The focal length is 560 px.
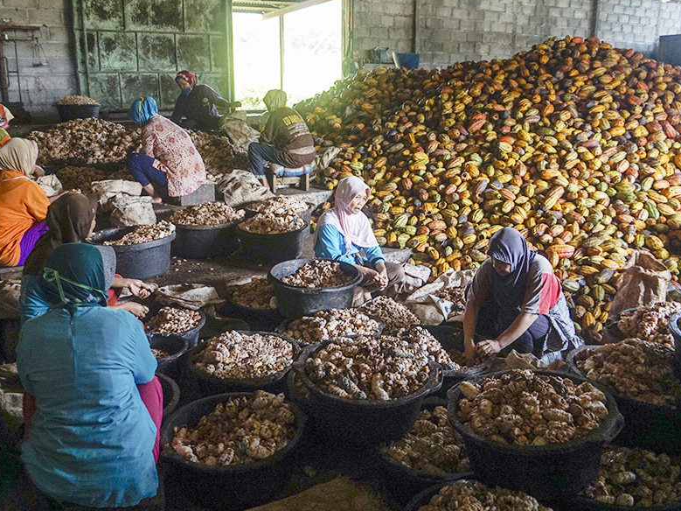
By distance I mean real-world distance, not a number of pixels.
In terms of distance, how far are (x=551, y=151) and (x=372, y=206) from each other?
1.89 metres

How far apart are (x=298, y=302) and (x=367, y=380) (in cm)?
124

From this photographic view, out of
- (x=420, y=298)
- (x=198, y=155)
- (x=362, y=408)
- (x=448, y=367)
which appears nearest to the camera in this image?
(x=362, y=408)

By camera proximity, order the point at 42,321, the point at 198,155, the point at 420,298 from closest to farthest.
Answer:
1. the point at 42,321
2. the point at 420,298
3. the point at 198,155

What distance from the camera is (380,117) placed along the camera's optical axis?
7085 millimetres

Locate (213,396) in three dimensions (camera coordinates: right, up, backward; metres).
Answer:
(-0.61, -0.68, -2.64)

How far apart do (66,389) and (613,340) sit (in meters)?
3.43

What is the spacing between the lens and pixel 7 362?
3.68 metres

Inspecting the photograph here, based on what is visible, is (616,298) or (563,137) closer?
(616,298)

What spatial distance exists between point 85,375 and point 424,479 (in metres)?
1.36

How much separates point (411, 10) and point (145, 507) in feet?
34.5

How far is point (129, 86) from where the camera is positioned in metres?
8.73

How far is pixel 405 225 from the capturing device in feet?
18.5

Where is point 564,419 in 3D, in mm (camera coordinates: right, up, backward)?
(813, -597, -2052)

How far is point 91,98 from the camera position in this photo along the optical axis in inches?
316

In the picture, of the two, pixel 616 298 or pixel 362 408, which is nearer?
pixel 362 408

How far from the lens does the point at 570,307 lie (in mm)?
5081

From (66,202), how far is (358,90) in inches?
222

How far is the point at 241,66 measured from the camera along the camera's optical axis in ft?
64.8

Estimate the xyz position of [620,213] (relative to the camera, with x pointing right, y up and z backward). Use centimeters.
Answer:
(273, 41, -554)

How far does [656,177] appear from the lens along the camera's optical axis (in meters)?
5.76

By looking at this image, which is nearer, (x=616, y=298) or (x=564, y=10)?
(x=616, y=298)

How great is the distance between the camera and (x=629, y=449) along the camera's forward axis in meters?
2.50
